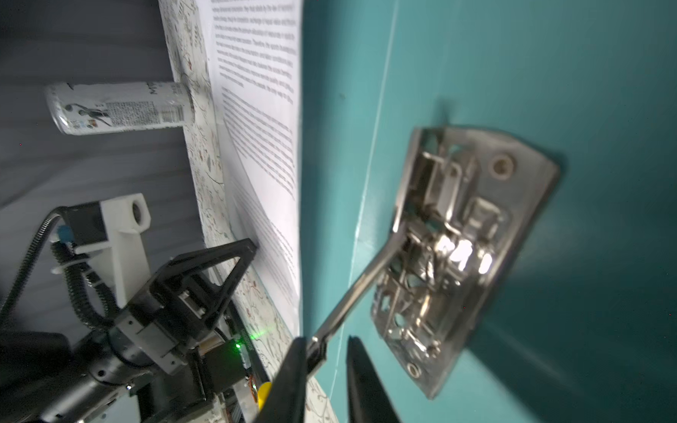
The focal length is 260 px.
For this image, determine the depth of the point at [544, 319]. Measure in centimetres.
Approx. 6.8 cm.
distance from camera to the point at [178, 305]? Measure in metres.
Approx. 0.221 m.
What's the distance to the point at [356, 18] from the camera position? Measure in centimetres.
Approx. 8.7 cm.
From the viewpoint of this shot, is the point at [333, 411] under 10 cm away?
No.
